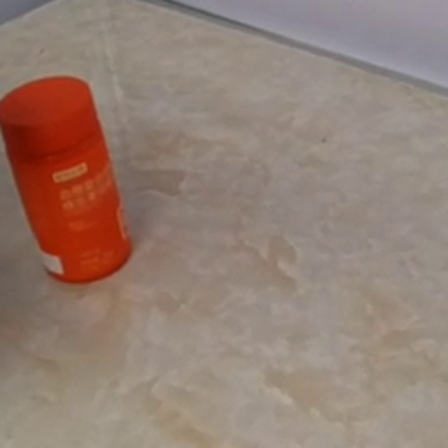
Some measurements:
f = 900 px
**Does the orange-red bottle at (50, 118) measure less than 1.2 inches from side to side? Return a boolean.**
False

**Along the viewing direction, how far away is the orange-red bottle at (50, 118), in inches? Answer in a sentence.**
The range from the camera to the orange-red bottle at (50, 118) is 17.4 inches.

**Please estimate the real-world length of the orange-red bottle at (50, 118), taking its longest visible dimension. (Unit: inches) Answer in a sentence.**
The real-world length of the orange-red bottle at (50, 118) comes to approximately 4.5 inches.

